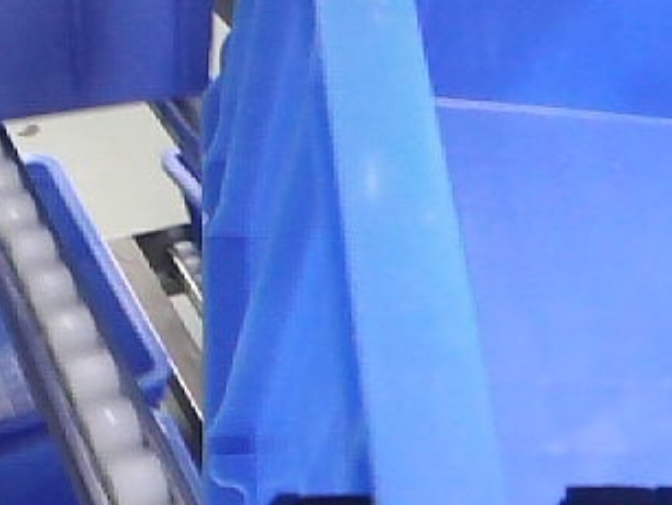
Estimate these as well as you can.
### What distance is the spot at pixel x=416, y=233 from the camera at? Use centimeters. Tell me briefly.
Somewhere near 12.2 centimetres.

### How far from the camera would you say the spot at pixel x=128, y=416 is? Use centimeters. Tell me briefly.
The depth is 53.7 centimetres.

### Looking at this photo, is the spot at pixel x=106, y=99 farther from the camera than the spot at pixel x=119, y=477? Reply YES or NO.
YES

